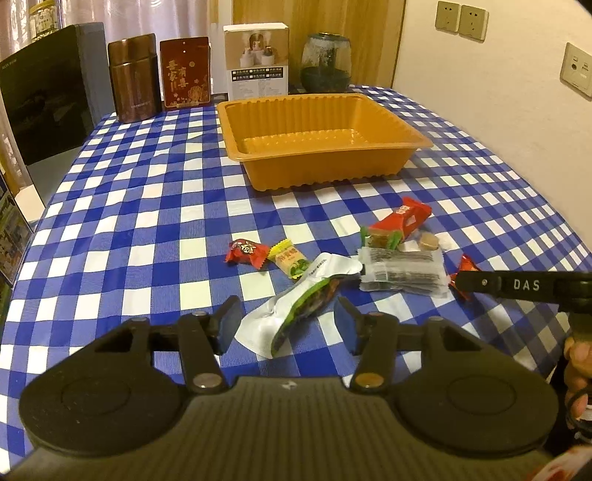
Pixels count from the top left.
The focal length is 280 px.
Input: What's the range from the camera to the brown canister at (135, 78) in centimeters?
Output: approx. 45.1 cm
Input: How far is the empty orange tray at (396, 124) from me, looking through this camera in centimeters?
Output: approx. 39.0 cm
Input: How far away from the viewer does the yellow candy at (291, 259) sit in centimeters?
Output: approx. 25.2 cm
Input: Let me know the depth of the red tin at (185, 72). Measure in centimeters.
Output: approx. 49.7 cm
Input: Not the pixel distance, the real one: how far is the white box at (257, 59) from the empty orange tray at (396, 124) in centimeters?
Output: approx. 32.2 cm
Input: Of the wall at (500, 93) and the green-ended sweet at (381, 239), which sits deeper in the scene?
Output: the wall
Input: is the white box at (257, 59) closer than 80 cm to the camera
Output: yes
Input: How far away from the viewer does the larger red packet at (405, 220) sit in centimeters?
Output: approx. 27.5 cm
